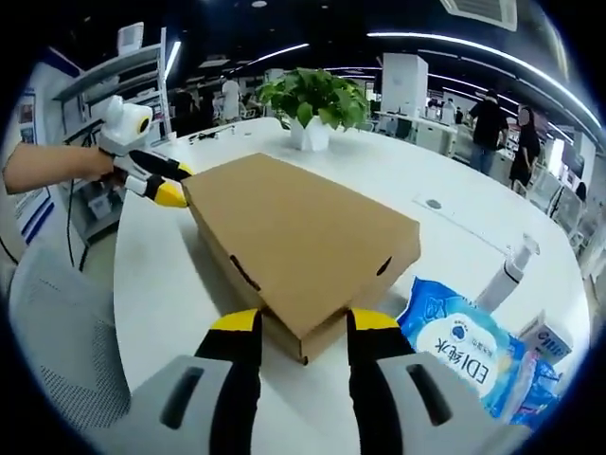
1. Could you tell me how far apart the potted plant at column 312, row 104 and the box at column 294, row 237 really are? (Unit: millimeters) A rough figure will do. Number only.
525
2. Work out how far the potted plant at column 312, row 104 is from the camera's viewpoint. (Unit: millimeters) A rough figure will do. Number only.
523
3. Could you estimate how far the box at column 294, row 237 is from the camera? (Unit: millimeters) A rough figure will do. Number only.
149
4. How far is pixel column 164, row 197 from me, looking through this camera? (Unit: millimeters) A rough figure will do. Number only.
214
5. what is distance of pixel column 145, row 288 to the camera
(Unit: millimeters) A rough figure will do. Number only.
207
